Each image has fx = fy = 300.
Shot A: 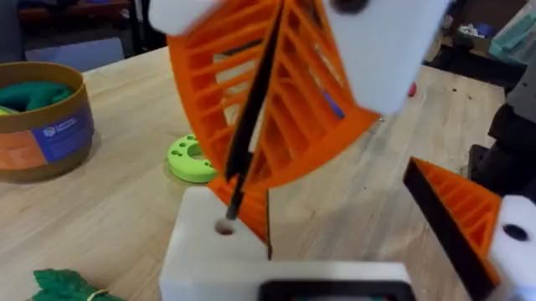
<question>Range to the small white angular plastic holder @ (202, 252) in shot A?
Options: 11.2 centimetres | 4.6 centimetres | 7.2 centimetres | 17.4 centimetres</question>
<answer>11.2 centimetres</answer>
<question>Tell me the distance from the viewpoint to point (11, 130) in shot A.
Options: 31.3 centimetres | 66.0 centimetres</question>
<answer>31.3 centimetres</answer>
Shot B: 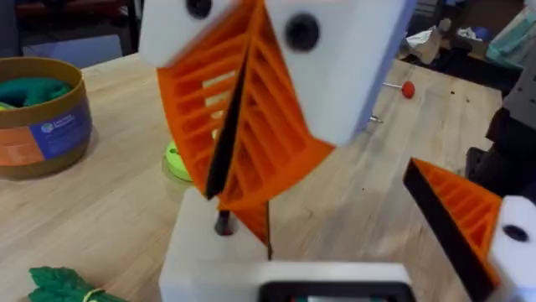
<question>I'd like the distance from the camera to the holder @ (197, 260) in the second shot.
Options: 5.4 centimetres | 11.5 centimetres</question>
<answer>11.5 centimetres</answer>
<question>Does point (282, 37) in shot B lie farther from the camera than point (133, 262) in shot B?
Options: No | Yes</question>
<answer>No</answer>
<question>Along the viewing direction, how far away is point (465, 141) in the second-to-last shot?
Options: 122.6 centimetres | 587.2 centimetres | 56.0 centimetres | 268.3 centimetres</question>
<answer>56.0 centimetres</answer>
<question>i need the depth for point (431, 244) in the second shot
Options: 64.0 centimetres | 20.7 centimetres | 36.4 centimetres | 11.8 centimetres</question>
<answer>36.4 centimetres</answer>
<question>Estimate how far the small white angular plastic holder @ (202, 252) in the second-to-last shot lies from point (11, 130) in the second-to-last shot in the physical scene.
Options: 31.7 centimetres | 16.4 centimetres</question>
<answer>31.7 centimetres</answer>
